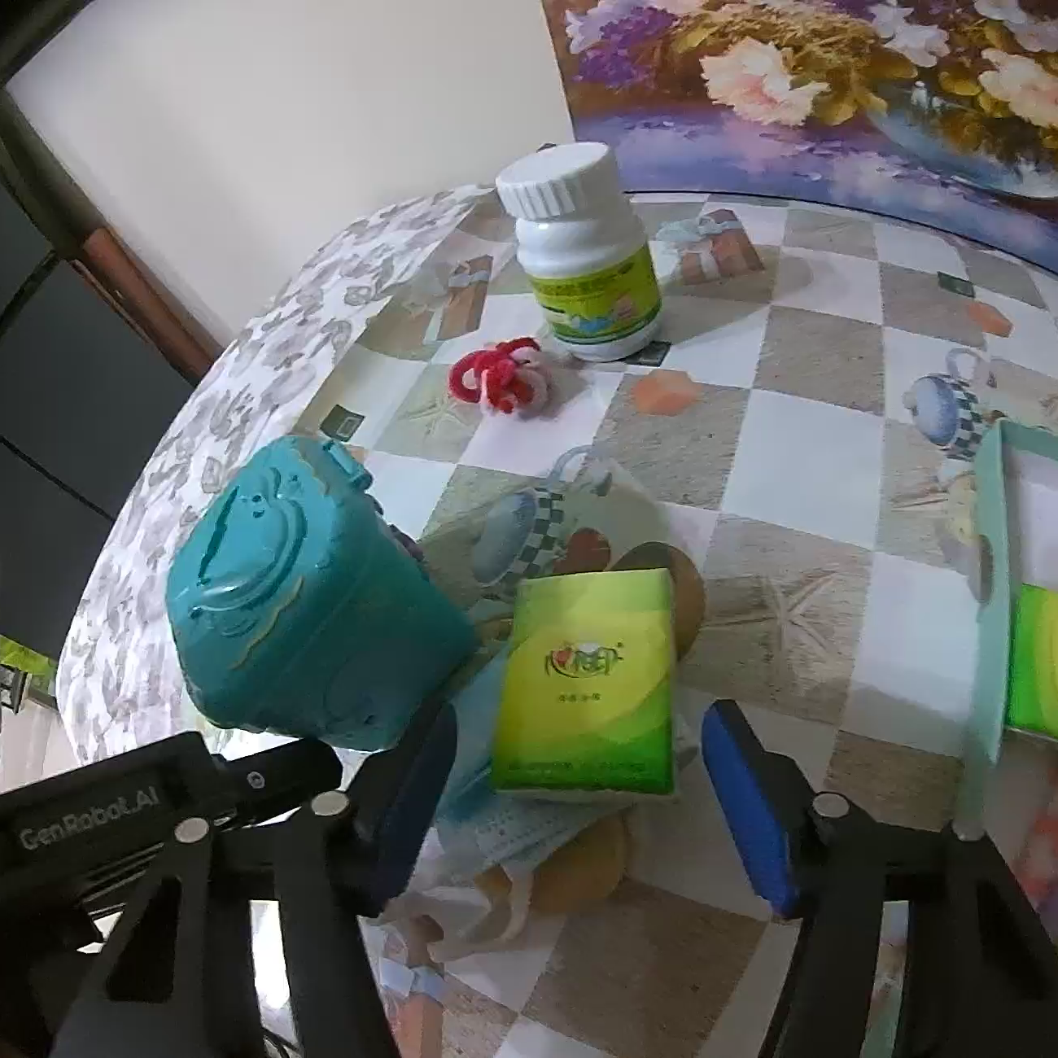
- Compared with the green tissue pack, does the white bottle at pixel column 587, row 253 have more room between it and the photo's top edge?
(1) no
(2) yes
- 1
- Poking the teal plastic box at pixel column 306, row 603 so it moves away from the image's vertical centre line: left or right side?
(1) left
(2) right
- 2
